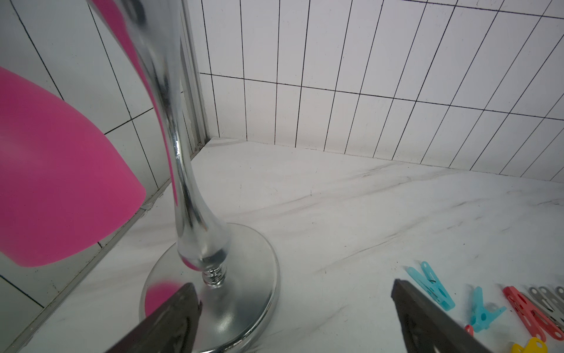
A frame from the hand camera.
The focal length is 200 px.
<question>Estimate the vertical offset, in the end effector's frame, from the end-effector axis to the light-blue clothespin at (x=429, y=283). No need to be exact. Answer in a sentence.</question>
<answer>The up/down move of the end effector in its own frame that lines it up with the light-blue clothespin at (x=429, y=283) is 14 centimeters down.</answer>
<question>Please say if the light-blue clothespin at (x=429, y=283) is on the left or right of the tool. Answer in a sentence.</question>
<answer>With respect to the fingers, the light-blue clothespin at (x=429, y=283) is located on the right.</answer>
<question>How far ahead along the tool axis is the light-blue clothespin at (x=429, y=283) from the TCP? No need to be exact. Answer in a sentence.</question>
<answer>In the pointing direction, the distance still to close between the jaws and the light-blue clothespin at (x=429, y=283) is 10 centimeters.</answer>
